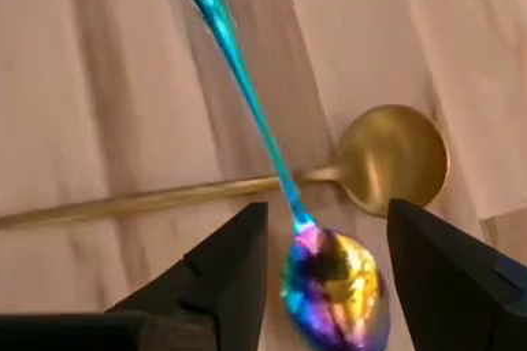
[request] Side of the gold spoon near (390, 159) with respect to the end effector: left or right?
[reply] Hmm, right.
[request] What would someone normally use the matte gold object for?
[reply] It is normally used for stirring, scooping or eating food.
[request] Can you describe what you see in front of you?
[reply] I see two spoons crossing each other on a light wooden surface, one matte gold and the other a shiny rainbow of blue, purple and yellow. The rainbow one lies over the gold one's handle, and its bowl is between my black gripper fingers.
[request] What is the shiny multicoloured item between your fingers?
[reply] It is a spoon with a rainbow metallic finish.
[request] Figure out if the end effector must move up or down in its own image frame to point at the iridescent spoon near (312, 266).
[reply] Down in the wrist-cam view.
